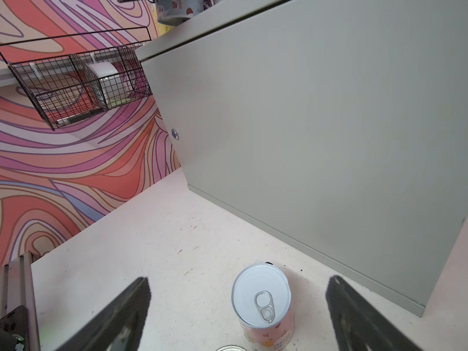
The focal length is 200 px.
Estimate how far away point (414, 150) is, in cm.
16.6
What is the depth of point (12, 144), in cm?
47.1
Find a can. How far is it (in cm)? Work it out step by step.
Pixel: (261, 295)
Edges: (234, 310), (290, 304)
Size in pixels = sqrt((290 - 234)^2 + (310 - 304)^2) = 56 px
Physical size ≈ 6.6 cm
Depth = focal length * physical size / size in pixels = 200 * 6.6 / 56 = 23.6 cm
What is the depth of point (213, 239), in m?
0.414
